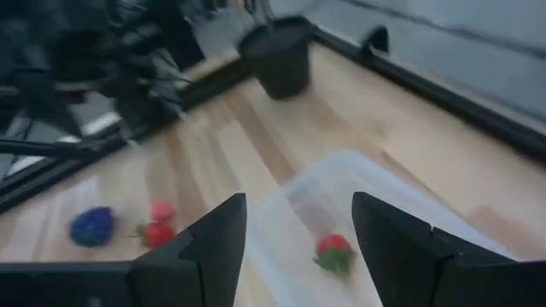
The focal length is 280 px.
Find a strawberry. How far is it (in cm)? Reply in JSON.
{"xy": [334, 252], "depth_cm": 24.0}
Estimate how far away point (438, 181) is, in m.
0.291
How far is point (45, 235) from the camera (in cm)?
43.2
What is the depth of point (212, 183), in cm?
39.5
